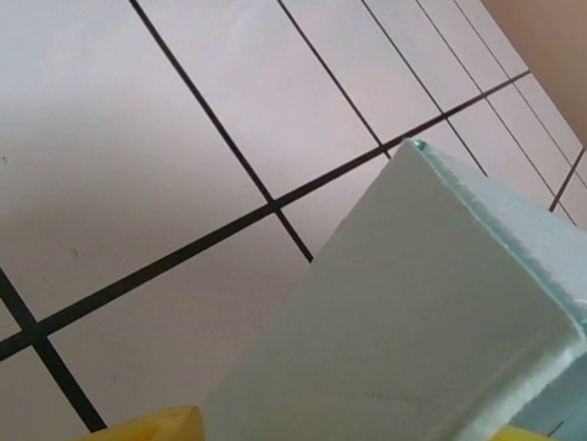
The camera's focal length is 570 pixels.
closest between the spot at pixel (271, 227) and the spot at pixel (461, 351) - the spot at pixel (461, 351)
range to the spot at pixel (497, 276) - 6.9 cm
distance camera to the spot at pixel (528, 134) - 47.8 cm
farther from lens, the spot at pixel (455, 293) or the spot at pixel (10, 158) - the spot at pixel (10, 158)
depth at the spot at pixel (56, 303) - 13.8 cm
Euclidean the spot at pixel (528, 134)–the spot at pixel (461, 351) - 45.6 cm
